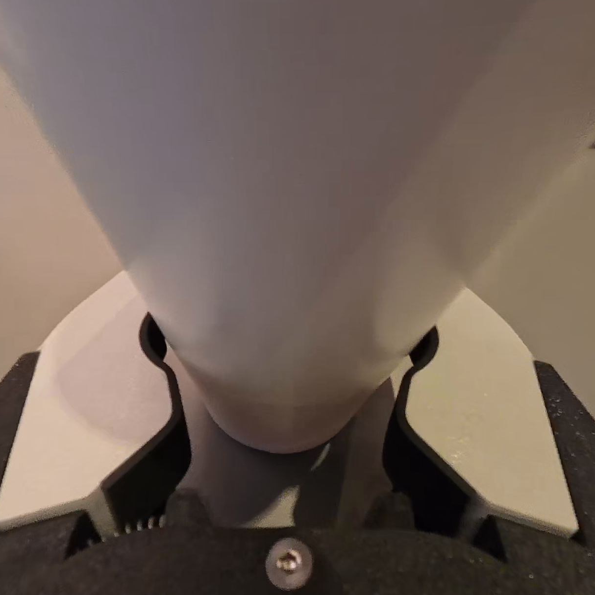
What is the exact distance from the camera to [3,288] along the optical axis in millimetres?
193

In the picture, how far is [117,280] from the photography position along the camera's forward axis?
0.11m

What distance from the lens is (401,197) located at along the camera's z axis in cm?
4.4

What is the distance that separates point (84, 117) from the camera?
0.04 m

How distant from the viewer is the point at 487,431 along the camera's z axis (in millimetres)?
73

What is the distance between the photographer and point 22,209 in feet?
0.71

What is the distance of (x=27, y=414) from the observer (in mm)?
72

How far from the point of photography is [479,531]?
6.3 cm

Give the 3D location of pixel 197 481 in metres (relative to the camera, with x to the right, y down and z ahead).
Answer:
(-0.040, 0.071, 0.157)

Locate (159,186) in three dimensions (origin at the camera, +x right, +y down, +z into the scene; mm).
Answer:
(-16, -13, 45)

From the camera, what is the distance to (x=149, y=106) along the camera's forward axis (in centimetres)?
3.7

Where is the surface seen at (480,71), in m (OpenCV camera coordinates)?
(0.016, -0.020, 0.034)

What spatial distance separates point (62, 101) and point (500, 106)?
4.4 centimetres
